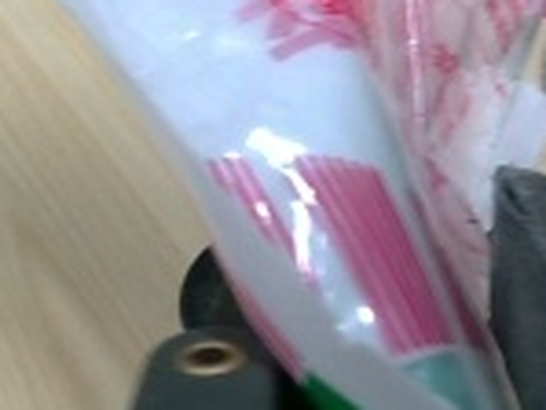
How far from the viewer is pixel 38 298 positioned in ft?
0.856

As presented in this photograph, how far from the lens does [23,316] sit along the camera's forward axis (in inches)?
10.11

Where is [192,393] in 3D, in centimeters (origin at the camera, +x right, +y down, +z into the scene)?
(-0.7, 1.6, 7.1)

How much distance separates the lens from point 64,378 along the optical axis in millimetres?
242

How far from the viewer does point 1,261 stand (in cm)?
27.1

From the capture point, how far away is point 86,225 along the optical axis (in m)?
0.277

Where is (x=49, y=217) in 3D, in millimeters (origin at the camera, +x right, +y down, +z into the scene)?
(-75, 4, 281)

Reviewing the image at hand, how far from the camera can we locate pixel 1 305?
10.24 inches

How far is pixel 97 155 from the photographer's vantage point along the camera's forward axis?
0.975ft

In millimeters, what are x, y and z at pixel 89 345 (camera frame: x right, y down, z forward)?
(-54, 42, 248)

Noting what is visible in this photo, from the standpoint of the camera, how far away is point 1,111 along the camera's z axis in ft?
1.037

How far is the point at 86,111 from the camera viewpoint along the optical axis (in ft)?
1.025
